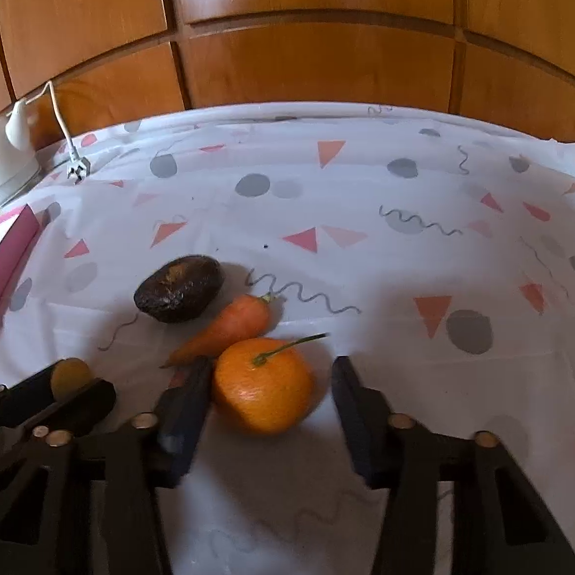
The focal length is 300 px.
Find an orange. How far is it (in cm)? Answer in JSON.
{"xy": [266, 399], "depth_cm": 9.7}
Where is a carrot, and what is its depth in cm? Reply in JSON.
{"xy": [244, 319], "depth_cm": 13.7}
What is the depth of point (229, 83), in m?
0.347
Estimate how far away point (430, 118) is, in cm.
31.7
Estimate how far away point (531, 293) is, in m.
0.143
